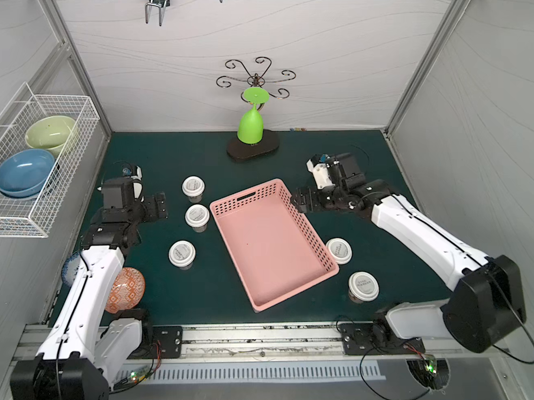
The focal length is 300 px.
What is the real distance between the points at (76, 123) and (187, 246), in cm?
43.6
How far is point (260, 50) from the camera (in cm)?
99.5
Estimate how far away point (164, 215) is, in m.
0.751
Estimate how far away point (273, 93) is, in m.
0.880
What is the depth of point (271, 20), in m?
0.917
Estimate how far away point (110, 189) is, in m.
0.593
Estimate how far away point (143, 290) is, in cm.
79.7
